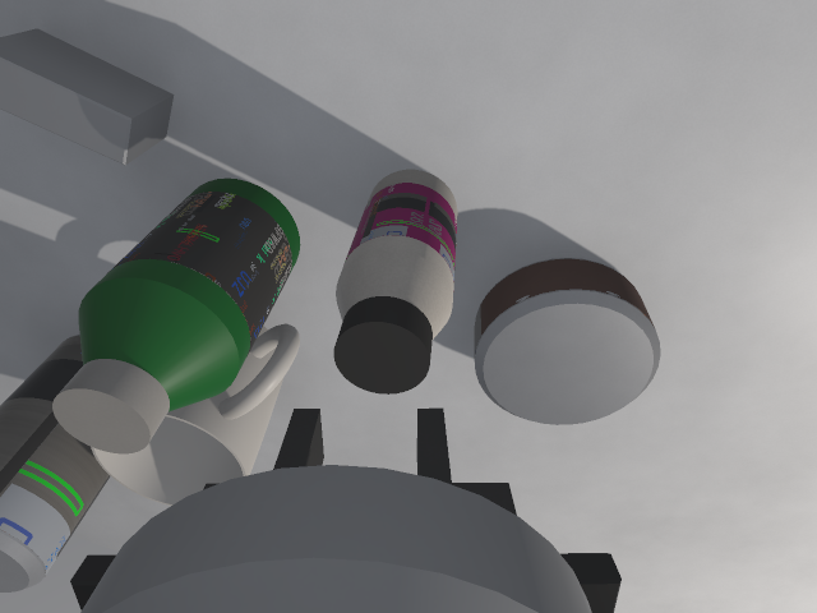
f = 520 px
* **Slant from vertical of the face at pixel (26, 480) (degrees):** 0 deg
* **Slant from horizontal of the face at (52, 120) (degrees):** 0 deg
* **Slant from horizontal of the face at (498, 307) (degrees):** 90 deg
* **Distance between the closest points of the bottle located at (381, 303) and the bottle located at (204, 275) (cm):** 3.6 centimetres
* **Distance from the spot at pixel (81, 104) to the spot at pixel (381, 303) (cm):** 13.7 centimetres
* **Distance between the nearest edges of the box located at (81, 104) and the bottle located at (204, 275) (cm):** 2.5 centimetres
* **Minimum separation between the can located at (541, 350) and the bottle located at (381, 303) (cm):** 3.3 centimetres
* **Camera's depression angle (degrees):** 53 deg
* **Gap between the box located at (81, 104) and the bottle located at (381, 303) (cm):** 9.2 centimetres
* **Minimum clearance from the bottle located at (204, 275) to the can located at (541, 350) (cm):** 9.5 centimetres
